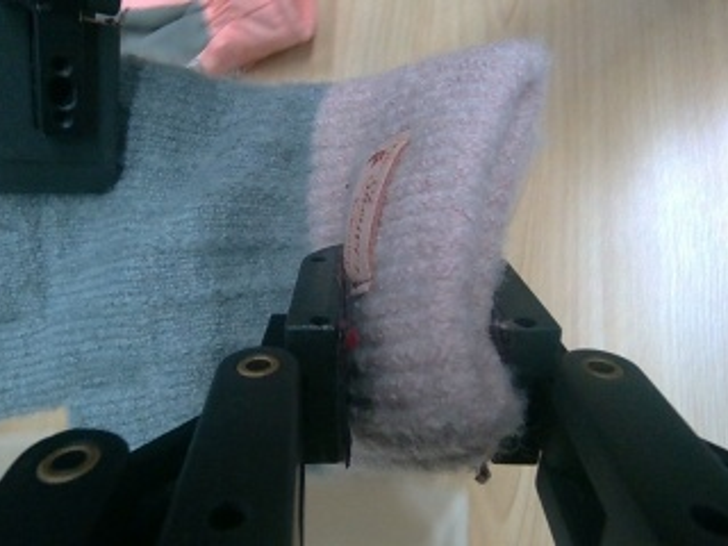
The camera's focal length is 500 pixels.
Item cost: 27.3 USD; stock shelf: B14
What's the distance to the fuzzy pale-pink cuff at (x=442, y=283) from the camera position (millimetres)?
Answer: 89 millimetres
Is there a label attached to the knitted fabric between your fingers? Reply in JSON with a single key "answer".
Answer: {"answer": "yes"}
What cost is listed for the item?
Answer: 27.3 USD
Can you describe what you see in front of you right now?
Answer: My black gripper fingers are closed around the fuzzy pale-pink end of a blue-grey knitted item, which has a small pink label on it. It is over a light wood-patterned surface. Near the top there is another fabric item in coral pink and grey.
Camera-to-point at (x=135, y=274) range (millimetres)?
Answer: 153 millimetres
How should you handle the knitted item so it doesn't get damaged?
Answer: Hold the soft fabric with a gentle but secure grip and lift slowly so the knit doesn't snag or stretch.
